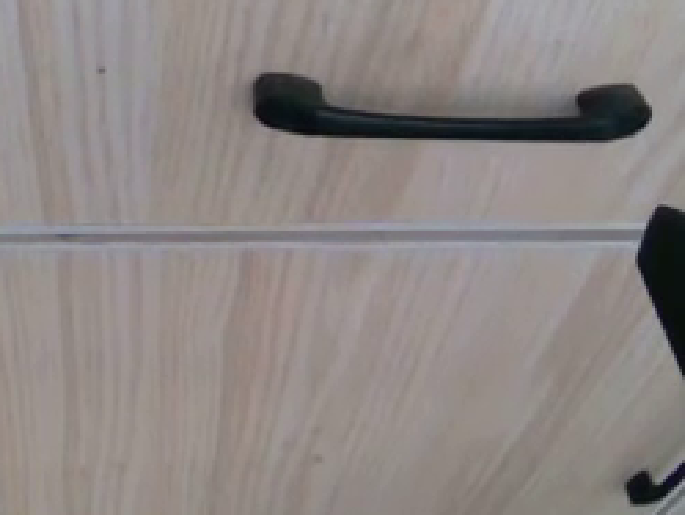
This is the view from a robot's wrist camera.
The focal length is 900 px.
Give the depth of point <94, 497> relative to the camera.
47.4 centimeters.
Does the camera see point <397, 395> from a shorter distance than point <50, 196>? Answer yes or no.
No.
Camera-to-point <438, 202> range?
35.5 centimeters.
